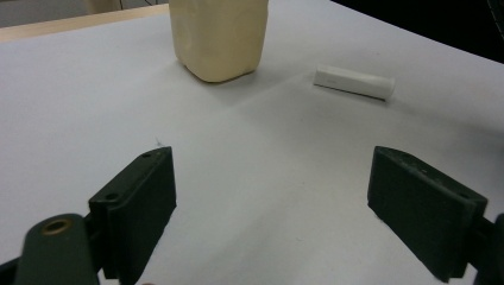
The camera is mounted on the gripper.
Taking its longest dimension, the small white cap-like tube measures about 0.088 metres.
The small white cap-like tube has a width of 0.026 metres.
Comparing the small white cap-like tube and the cup, the smaller distance from the camera belongs to the cup.
